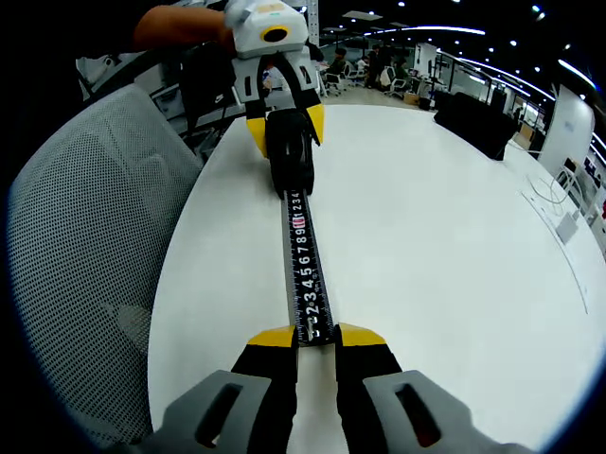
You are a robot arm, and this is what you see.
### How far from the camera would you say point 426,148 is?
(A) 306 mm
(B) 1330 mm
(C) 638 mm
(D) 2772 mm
(A) 306 mm

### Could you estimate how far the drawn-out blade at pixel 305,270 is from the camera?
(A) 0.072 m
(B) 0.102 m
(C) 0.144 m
(C) 0.144 m

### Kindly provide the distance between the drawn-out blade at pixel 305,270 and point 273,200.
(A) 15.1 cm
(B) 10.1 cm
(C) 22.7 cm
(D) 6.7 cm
(B) 10.1 cm

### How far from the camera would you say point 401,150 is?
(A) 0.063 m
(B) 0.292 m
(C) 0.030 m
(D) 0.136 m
(B) 0.292 m

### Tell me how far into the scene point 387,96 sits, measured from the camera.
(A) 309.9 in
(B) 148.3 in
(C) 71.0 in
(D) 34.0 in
(B) 148.3 in

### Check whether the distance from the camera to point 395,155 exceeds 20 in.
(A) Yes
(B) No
(B) No

